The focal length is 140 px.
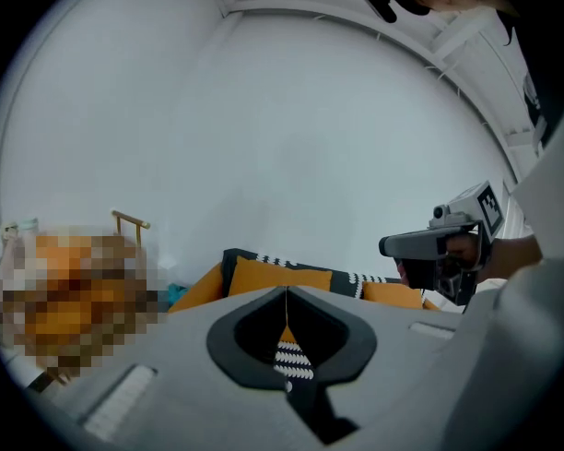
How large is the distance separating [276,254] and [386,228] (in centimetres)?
75.2

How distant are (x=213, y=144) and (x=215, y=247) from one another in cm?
66.9

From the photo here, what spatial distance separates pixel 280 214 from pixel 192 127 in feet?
2.79

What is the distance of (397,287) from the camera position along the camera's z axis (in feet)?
2.39

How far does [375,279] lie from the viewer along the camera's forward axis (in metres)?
0.82

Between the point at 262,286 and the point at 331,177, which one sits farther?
the point at 331,177

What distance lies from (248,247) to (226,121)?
0.83 m

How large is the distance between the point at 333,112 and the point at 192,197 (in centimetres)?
108.1

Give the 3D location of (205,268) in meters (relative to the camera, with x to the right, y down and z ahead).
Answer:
(-0.538, 0.306, 0.891)

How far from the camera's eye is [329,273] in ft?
2.50

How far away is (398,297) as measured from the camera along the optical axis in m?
0.68

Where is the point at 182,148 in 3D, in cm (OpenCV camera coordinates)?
(-68.3, -51.3, 75.7)

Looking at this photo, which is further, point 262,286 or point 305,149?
point 305,149

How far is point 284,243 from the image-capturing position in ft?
2.76

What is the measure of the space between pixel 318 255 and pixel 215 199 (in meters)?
0.73

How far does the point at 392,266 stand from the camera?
2.709 feet

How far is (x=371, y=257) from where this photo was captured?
82.6 cm

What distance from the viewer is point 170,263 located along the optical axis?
34.45 inches

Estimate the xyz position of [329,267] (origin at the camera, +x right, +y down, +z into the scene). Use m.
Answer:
(0.302, 0.274, 0.846)

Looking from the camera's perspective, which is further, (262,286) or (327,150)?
(327,150)

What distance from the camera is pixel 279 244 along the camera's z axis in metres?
0.84
